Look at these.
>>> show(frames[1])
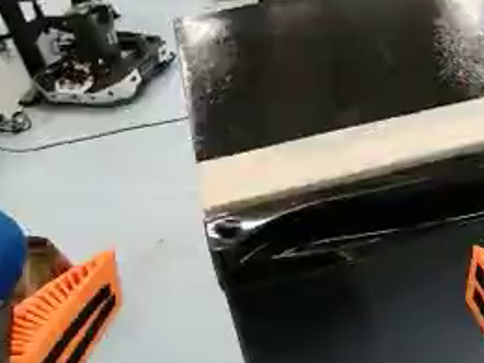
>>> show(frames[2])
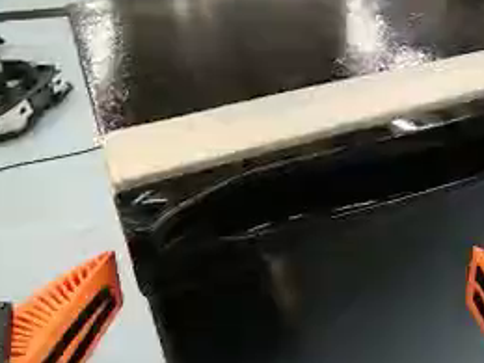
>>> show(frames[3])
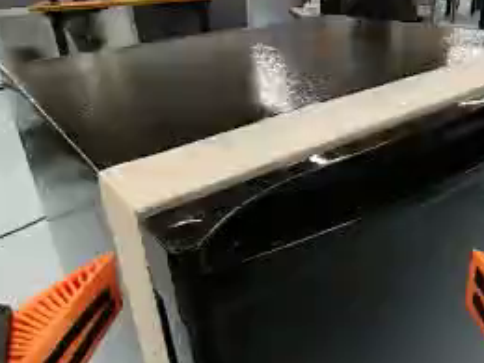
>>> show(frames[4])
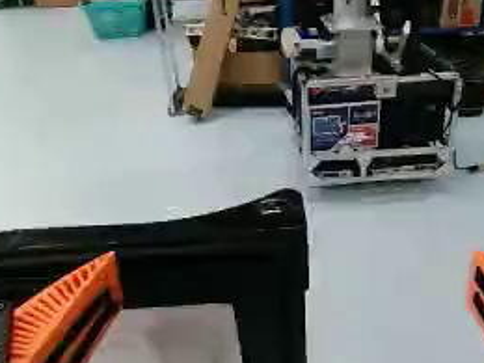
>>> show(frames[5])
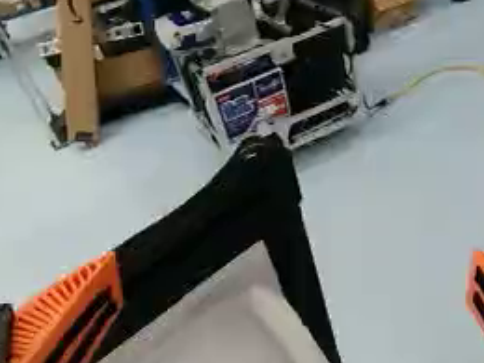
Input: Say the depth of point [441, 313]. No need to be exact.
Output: That's 1022 mm.
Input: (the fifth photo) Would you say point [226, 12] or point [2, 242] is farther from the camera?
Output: That's point [2, 242].
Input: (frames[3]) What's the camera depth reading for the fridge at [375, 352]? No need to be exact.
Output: I'd say 241 mm.
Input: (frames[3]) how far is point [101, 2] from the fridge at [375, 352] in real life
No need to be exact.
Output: Somewhere around 2609 mm.
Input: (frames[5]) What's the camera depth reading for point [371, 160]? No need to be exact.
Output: Depth: 1534 mm.
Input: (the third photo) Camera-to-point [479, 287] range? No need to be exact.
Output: 164 mm from the camera.
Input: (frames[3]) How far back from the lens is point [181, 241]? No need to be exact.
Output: Its depth is about 165 mm.
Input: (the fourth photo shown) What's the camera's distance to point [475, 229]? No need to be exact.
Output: Maybe 1418 mm.
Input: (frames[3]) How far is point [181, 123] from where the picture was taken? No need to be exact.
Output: I'd estimate 264 mm.
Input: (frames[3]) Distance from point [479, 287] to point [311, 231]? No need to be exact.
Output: My estimate is 68 mm.
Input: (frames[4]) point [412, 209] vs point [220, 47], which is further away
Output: It would be point [220, 47].
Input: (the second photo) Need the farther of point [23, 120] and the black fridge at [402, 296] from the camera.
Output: point [23, 120]
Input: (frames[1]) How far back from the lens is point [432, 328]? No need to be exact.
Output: Approximately 318 mm.
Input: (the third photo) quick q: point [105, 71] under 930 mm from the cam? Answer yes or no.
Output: yes
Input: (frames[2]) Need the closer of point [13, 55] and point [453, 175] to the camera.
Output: That would be point [453, 175].
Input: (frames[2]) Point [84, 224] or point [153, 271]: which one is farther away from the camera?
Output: Probably point [84, 224].
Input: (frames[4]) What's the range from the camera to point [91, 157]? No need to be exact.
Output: Approximately 2134 mm.
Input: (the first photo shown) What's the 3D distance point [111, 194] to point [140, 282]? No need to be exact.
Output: Roughly 452 mm in a straight line.
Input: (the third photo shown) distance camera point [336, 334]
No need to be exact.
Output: About 215 mm.
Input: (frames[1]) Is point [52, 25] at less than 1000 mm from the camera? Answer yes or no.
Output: no
